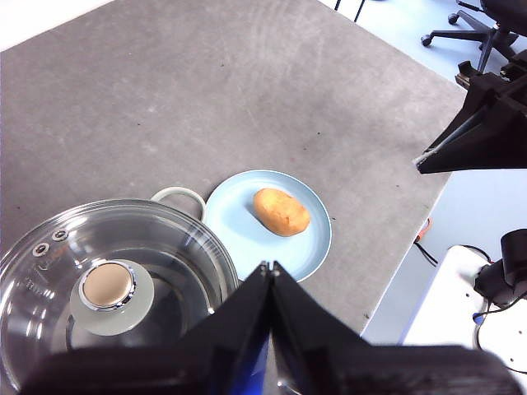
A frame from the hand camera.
A gripper closing on the potato at pixel <282, 214> needs an opening of about 61mm.
The segment joining the potato at pixel <282, 214> and the lid at pixel <127, 273> has a length of 269mm.
Judging from the image, the potato at pixel <282, 214> is about 88mm long.
